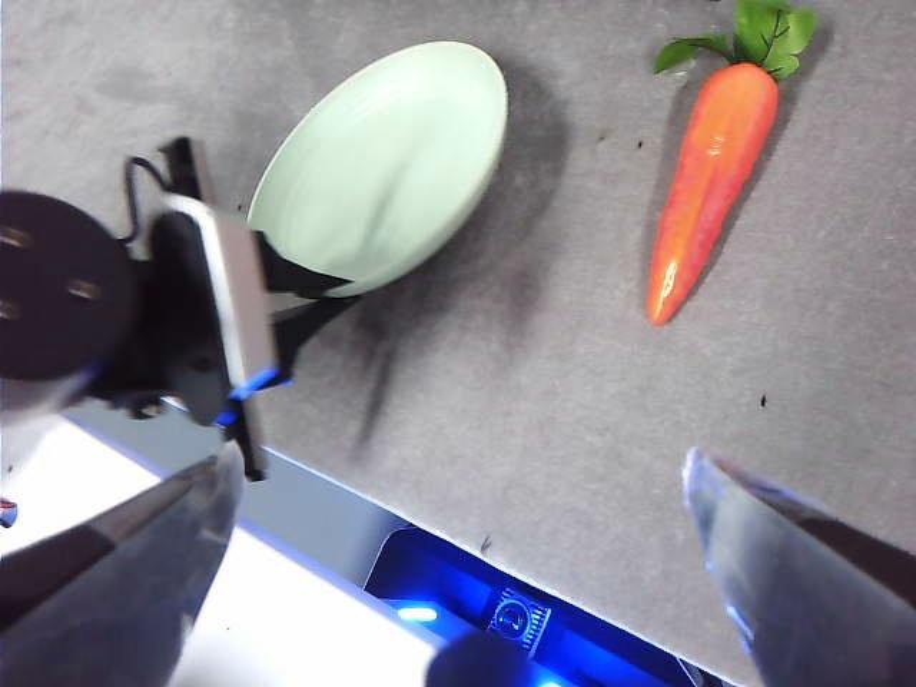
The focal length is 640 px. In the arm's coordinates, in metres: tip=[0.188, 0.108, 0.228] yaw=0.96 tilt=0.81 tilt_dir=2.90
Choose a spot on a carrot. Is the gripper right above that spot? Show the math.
Carrot: pixel (709, 172)
Going straight down, the gripper lands at: (617, 540)
Gap right in the image ~ 0.065 m
Gap up in the image ~ 0.176 m
Image right, in the arm's axes = (cos(yaw), sin(yaw)) = (cos(0.96), sin(0.96)) = (0.574, 0.819)
Image up, in the arm's axes = (-sin(yaw), cos(yaw)) = (-0.819, 0.574)
Move = gap right * image right + gap up * image up = 0.065 * (0.574, 0.819) + 0.176 * (-0.819, 0.574) = (-0.107, 0.154) m
Target = tip + move = (0.188, 0.108) + (-0.107, 0.154) = (0.081, 0.262) m
Distance to move = sqrt((-0.107)**2 + 0.154**2) = 0.188 m
Lined up (within 0.02 m)? 0.188 >= 0.02, so no
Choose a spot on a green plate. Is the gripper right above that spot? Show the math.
Green plate: pixel (385, 156)
Going straight down, the gripper lands at: (617, 540)
Gap right in the image ~ -0.135 m
Gap up in the image ~ 0.254 m
Image right, in the arm's axes = (cos(yaw), sin(yaw)) = (cos(0.96), sin(0.96)) = (0.574, 0.819)
Image up, in the arm's axes = (-sin(yaw), cos(yaw)) = (-0.819, 0.574)
Move = gap right * image right + gap up * image up = -0.135 * (0.574, 0.819) + 0.254 * (-0.819, 0.574) = (-0.286, 0.035) m
Target = tip + move = (0.188, 0.108) + (-0.286, 0.035) = (-0.098, 0.143) m
Distance to move = sqrt((-0.286)**2 + 0.035**2) = 0.288 m
Lined up (within 0.02 m)? 0.288 >= 0.02, so no
